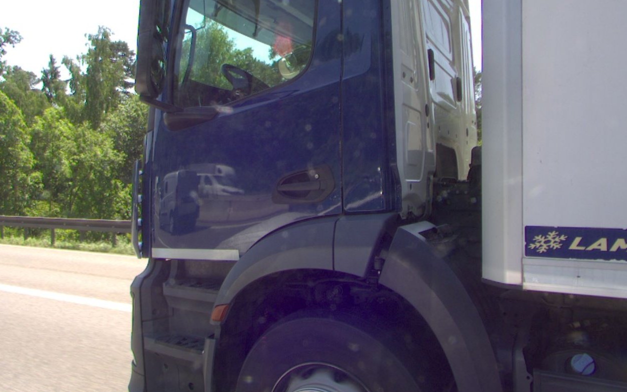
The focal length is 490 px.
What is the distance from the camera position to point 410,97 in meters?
1.96

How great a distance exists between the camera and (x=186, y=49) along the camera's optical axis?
81.4 inches

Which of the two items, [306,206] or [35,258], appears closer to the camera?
[306,206]

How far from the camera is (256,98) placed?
250 centimetres

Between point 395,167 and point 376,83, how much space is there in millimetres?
338

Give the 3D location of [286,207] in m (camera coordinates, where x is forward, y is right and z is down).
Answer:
(2.18, -0.12, 0.05)

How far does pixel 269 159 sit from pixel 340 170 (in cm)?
34

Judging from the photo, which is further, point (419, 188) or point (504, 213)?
point (504, 213)

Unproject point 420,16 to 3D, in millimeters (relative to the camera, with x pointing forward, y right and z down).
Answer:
(1966, 416, -678)

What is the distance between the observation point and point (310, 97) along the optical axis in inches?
84.6

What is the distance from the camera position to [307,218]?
2139mm

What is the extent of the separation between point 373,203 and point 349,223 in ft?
0.48

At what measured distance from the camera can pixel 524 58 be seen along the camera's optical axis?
175 cm

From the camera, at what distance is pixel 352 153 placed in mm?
2058

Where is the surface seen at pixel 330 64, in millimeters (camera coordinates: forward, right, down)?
(2337, 81, -598)

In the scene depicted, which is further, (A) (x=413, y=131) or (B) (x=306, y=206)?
(B) (x=306, y=206)

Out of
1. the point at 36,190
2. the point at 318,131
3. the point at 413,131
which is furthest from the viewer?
the point at 36,190

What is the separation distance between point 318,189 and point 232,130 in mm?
547

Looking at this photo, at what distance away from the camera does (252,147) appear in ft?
7.44

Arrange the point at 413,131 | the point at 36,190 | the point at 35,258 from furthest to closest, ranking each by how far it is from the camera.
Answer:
the point at 36,190 → the point at 35,258 → the point at 413,131

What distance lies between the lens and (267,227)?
2.26 m

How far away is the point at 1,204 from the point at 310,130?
125 ft

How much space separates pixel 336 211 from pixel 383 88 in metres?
0.52
